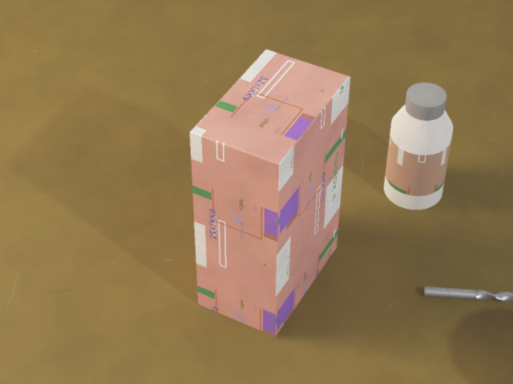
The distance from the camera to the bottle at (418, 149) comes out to eight hundred twenty-three millimetres.
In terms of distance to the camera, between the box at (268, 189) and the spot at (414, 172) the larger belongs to the spot at (414, 172).
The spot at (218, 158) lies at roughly six hundred eighty-two millimetres from the camera.
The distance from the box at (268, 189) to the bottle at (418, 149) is one hundred ninety millimetres.
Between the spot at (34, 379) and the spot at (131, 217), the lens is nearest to the spot at (34, 379).
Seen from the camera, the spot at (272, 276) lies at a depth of seven hundred twenty-nine millimetres.
